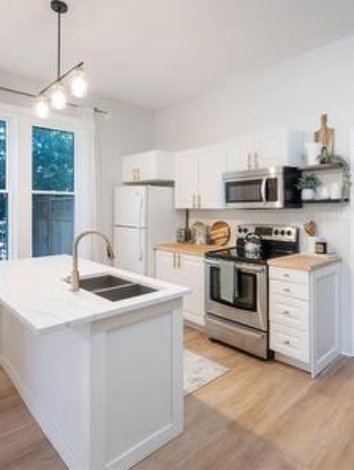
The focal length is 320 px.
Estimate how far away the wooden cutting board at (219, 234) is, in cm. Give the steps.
Edges: (219, 220), (219, 246)
Physical size ≈ 33.8 cm
Size in pixels = 246 − 220 = 26 px
Depth = focal length × physical size / size in pixels = 320 × 33.8 / 26 = 416.0 cm
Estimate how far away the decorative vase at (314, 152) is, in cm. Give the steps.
Edges: (313, 141), (313, 165)
Physical size ≈ 22.3 cm
Size in pixels = 165 − 141 = 24 px
Depth = focal length × physical size / size in pixels = 320 × 22.3 / 24 = 297.3 cm
